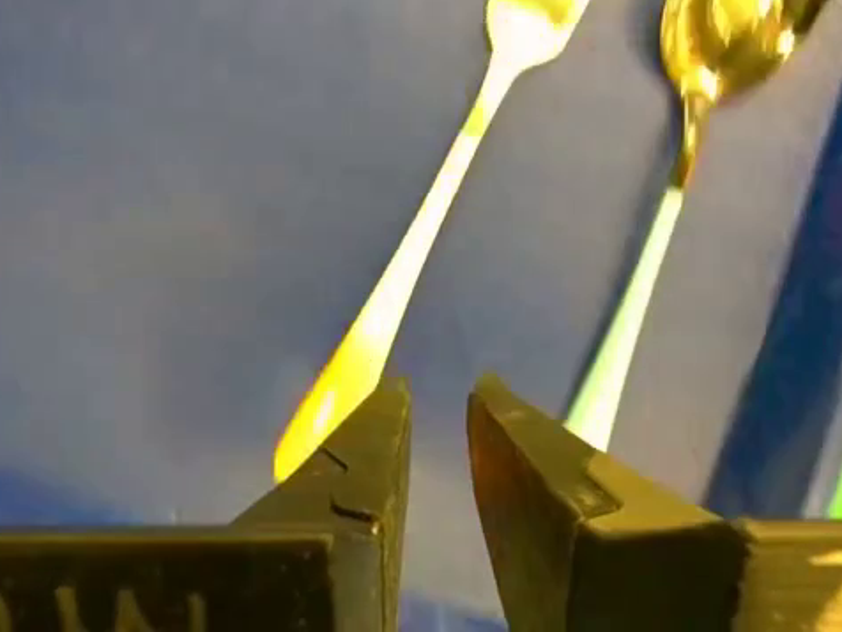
If I wanted my jaws lined up with the blue-handled spoon at (664, 225), how far would I slide sideways? A rough figure will do.
Answer: 7 cm to the right
Distance from the end of the fingers to the orange-handled fork at (416, 225), please. A rough figure will do.
Answer: 8 cm
In the eye-in-hand camera, how far vertically is the blue-handled spoon at (664, 225) from the gripper's approach line? A rough figure will do.
Answer: 2 cm up
